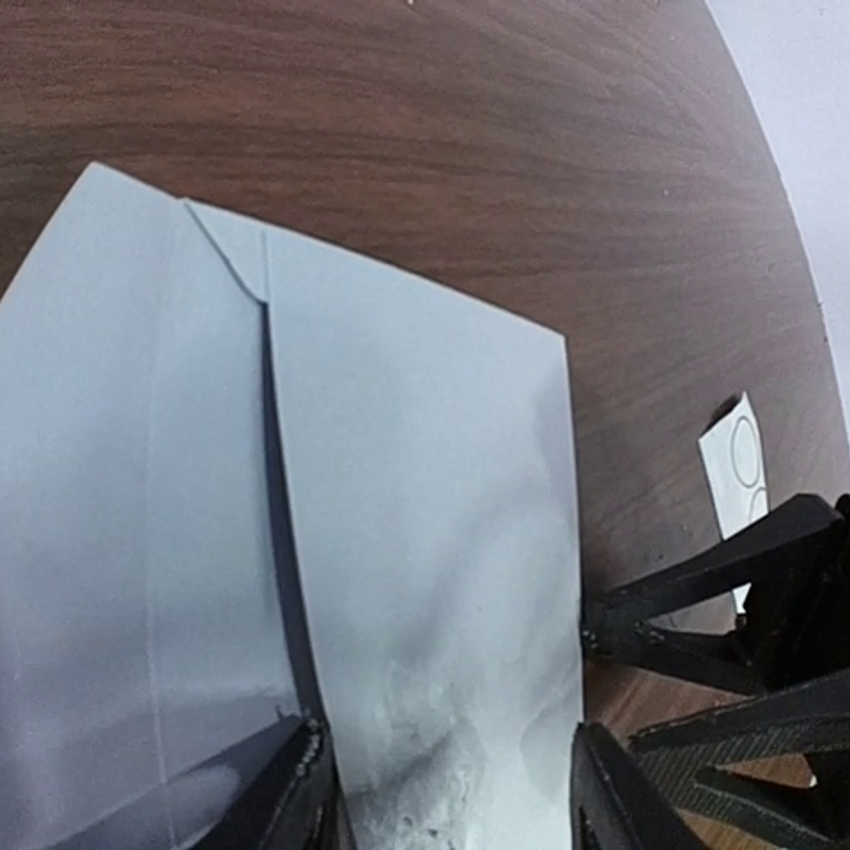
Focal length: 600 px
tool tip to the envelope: 2 inches
